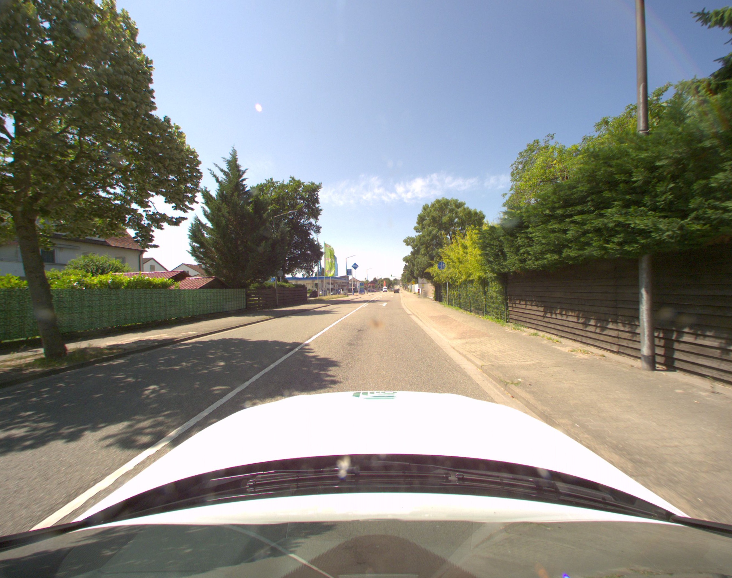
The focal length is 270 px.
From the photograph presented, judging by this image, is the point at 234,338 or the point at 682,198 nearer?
the point at 682,198

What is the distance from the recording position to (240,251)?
1964cm

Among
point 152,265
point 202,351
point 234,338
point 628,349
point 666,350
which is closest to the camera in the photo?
point 666,350

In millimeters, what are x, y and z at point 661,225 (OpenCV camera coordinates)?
(3661, -771, 3450)

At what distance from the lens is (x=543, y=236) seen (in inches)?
231

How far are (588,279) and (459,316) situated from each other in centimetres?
732

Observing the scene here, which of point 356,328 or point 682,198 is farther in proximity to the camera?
point 356,328

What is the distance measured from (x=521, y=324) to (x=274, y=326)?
32.4 ft

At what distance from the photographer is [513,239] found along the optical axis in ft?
25.1

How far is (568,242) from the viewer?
545 centimetres

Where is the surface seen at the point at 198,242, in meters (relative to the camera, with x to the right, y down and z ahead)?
(-10.56, -2.71, 16.74)

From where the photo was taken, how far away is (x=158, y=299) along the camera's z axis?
40.9ft

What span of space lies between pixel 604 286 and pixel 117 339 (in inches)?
581

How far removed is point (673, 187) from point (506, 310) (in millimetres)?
7300

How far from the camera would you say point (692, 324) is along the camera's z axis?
3.97m

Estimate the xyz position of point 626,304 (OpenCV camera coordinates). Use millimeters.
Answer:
(4724, 313, 5064)

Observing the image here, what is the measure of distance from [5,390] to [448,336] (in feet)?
31.1

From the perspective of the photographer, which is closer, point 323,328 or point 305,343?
point 305,343

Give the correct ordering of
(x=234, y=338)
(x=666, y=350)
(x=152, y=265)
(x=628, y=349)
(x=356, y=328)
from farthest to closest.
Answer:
1. (x=152, y=265)
2. (x=356, y=328)
3. (x=234, y=338)
4. (x=628, y=349)
5. (x=666, y=350)

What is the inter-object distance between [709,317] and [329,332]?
8961 millimetres

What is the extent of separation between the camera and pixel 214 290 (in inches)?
698

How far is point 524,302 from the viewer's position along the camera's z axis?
8.95 meters

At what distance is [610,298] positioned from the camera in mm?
5424
